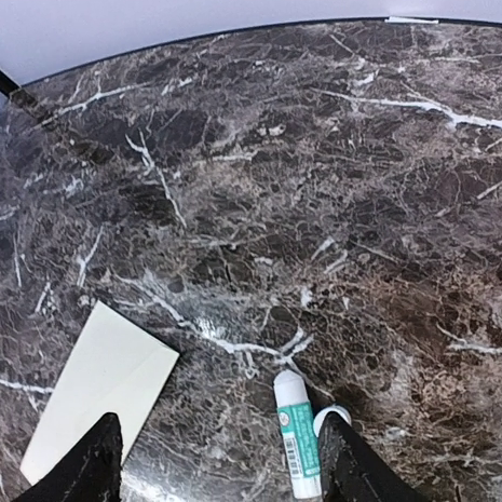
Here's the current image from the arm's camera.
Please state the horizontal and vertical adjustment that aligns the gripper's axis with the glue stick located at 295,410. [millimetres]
49 millimetres to the right, 107 millimetres down.
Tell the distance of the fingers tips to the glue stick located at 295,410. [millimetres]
149 millimetres.
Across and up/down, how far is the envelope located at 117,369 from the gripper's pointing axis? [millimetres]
92 millimetres to the left, 150 millimetres down.
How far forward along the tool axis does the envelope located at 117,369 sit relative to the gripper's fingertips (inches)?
6.7 inches.
